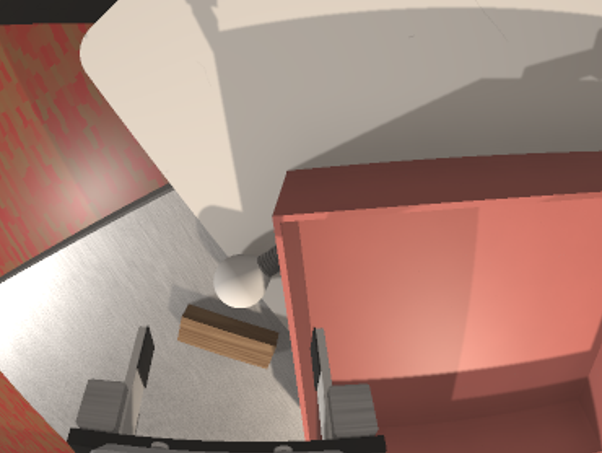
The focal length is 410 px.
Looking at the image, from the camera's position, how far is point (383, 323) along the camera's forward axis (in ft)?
0.83

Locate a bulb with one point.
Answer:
[244,277]

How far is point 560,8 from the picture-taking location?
0.17 metres

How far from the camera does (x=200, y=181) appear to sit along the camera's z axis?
0.22 metres

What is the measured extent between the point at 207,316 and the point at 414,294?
134mm

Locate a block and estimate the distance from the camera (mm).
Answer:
[226,336], 254 mm

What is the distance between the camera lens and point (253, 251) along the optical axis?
9.50 inches

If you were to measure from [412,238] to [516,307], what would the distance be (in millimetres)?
94

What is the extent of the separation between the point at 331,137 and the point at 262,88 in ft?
0.14

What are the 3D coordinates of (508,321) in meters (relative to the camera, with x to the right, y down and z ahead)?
(0.143, 0.064, 0.248)

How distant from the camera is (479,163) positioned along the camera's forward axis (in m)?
0.20

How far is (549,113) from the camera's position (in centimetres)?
19.3

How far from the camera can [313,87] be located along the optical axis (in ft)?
0.65

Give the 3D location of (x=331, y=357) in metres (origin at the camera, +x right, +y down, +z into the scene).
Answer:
(0.022, 0.090, 0.269)

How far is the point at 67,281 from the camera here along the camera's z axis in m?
0.27

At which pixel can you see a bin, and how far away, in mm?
(487, 300), 242 mm
